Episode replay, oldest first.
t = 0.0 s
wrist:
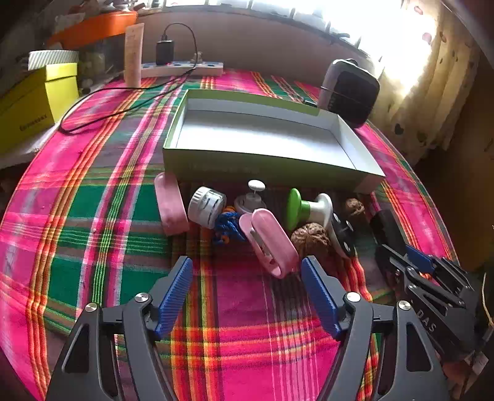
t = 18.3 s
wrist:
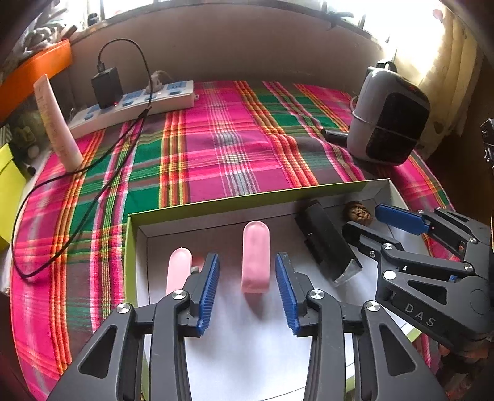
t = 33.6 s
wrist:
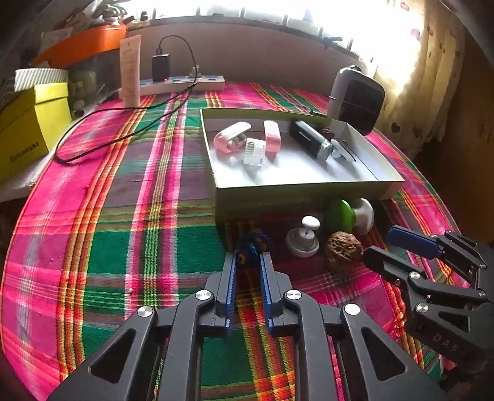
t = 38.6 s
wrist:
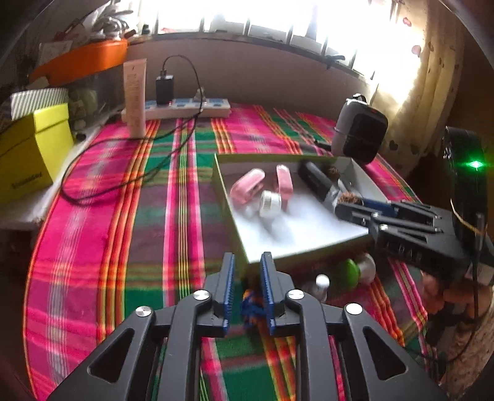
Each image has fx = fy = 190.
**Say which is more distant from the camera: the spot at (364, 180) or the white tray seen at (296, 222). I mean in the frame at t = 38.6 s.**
the spot at (364, 180)

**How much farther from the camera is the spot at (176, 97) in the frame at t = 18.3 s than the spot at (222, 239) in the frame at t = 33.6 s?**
10.2 centimeters

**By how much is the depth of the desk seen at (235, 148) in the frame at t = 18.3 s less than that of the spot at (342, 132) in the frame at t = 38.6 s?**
10.5 centimeters

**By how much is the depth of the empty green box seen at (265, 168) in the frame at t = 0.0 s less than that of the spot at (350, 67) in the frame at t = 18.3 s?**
22.5 centimeters

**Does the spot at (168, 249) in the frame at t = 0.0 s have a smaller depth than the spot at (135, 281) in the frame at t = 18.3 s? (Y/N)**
N

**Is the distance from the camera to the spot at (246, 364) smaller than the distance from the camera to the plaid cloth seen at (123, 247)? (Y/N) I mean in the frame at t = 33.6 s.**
Y

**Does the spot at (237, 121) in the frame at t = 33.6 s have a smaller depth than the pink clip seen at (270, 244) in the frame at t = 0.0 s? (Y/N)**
N

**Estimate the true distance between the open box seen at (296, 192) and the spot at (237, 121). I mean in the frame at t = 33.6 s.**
14.5 centimeters

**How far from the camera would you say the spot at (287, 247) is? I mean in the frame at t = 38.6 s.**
19.2 centimeters

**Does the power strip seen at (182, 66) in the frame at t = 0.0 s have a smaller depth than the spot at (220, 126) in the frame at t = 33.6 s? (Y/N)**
N

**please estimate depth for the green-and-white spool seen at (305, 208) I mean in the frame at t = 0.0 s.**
14.1 centimeters

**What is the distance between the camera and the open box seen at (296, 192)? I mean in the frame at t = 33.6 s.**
14.0 centimeters

